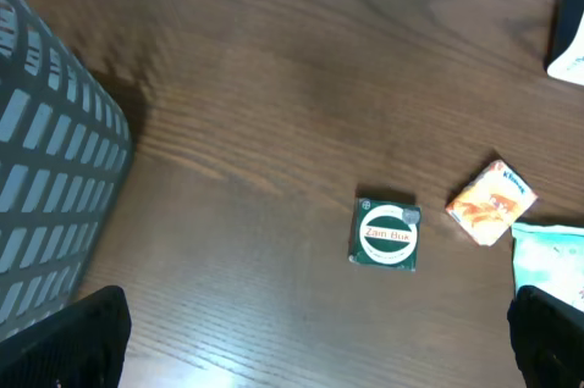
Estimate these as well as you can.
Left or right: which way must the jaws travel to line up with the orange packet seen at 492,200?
Right.
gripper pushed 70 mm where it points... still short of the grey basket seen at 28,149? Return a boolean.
True
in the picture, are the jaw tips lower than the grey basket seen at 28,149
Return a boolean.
True.
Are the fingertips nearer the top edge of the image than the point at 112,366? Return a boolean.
True.
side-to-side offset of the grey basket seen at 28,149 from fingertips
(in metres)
Left 0.157 m.
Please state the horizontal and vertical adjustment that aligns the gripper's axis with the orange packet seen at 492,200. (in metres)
Right 0.175 m and down 0.127 m.
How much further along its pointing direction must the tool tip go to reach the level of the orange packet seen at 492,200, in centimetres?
~26.5 cm.
